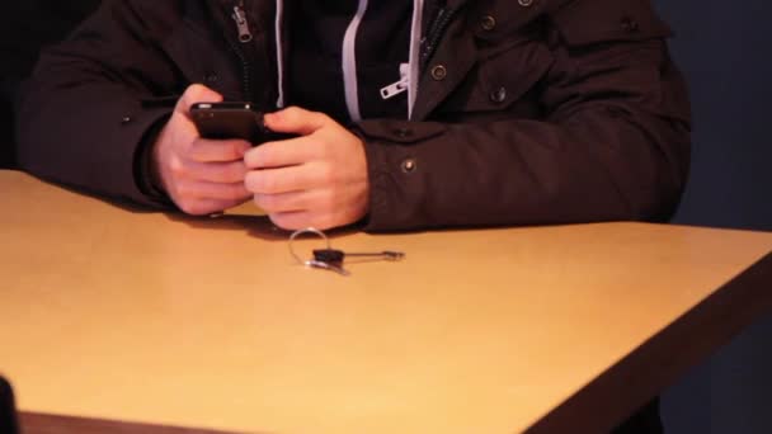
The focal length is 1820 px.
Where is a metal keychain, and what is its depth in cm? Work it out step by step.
Position in the image: (335, 254)
Edges: (290, 249), (401, 259)
Size in pixels = √((401 - 290)² + (259 - 249)²) = 111 px
Actual size ≈ 9.1 cm
Depth = focal length · actual size / size in pixels = 1820 · 9.1 / 111 = 149.2 cm
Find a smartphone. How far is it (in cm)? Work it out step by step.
Position in the image: (231, 122)
Edges: (191, 113), (281, 135)
Size in pixels = √((281 - 191)² + (135 - 113)²) = 93 px
Actual size ≈ 8.0 cm
Depth = focal length · actual size / size in pixels = 1820 · 8.0 / 93 = 156.6 cm
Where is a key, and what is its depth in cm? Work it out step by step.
Position in the image: (342, 255)
Edges: (314, 255), (404, 255)
Size in pixels = 404 - 314 = 90 px
Actual size ≈ 7.3 cm
Depth = focal length · actual size / size in pixels = 1820 · 7.3 / 90 = 147.6 cm
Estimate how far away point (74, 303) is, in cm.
138.2
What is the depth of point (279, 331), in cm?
130.2
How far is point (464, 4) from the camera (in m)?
1.745
